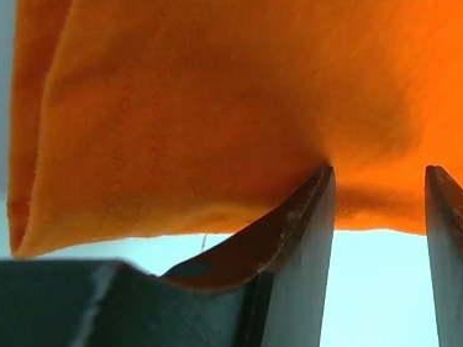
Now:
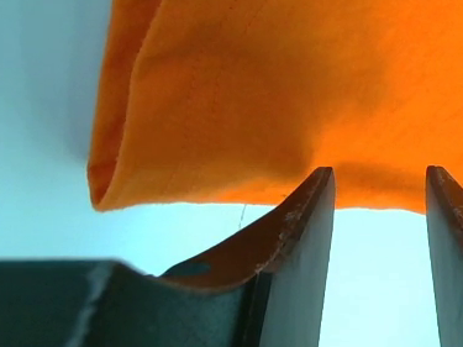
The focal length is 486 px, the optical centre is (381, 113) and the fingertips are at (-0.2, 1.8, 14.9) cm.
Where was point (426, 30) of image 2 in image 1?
[411, 32]
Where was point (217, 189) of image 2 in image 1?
[168, 222]
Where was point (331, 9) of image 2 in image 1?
[293, 11]
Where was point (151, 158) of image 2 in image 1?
[76, 198]
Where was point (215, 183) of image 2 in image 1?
[164, 217]
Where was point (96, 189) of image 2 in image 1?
[17, 230]
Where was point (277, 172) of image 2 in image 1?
[241, 200]
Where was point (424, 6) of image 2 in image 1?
[407, 5]
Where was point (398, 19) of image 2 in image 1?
[376, 20]
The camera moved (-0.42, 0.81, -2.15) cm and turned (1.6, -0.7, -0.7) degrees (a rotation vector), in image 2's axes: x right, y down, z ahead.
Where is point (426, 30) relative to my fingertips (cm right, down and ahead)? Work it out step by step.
Same point in image 1: (411, 32)
Lens distortion: small
Without the rotation = (411, 32) rotated by (-1.6, 0.7, 0.7) degrees = (418, 46)
Shift in y = 46 - 30 = 16 px
Pixels from centre = 46 - 113 = -67 px
Depth = (focal length * move down - pixels from centre * move ahead) / shift = (486 * 0.81 - (-67) * (-2.15)) / 16 = (393.66 - 144.05) / 16 = 249.61 / 16 = 15.6 cm
Right of the camera = (x - centre x) * depth / focal length = (426 - 381) * 15.6 / 486 = 1.4 cm
Down from the camera = (y - centre y) * depth / focal length = (30 - 113) * 15.6 / 486 = -2.7 cm
Offset = (right, down, depth) - fingertips = (1.4, -2.7, 15.6) - (-0.2, 1.8, 14.9) = (1.6, -4.5, 0.7) cm
Would closing now pinch that exact spot? no
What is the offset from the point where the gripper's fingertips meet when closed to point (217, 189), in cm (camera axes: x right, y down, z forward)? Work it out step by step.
Same point in image 1: (168, 222)
Lens distortion: small
Without the rotation = (168, 222) rotated by (-1.6, 0.7, 0.7) degrees = (172, 233)
Shift in x = 172 - 217 = -45 px
Pixels from centre = 172 - 381 = -209 px
Depth = (focal length * move right - pixels from centre * move ahead) / shift = (486 * (-0.42) - (-209) * (-2.15)) / (-45) = (-204.12 - 449.35) / (-45) = -653.47 / (-45) = 14.5 cm
Right of the camera = (x - centre x) * depth / focal length = (217 - 381) * 14.5 / 486 = -4.9 cm
Down from the camera = (y - centre y) * depth / focal length = (189 - 113) * 14.5 / 486 = 2.3 cm
Offset = (right, down, depth) - fingertips = (-4.9, 2.3, 14.5) - (-0.2, 1.8, 14.9) = (-4.7, 0.5, -0.4) cm
Would closing now pinch that exact spot? maybe
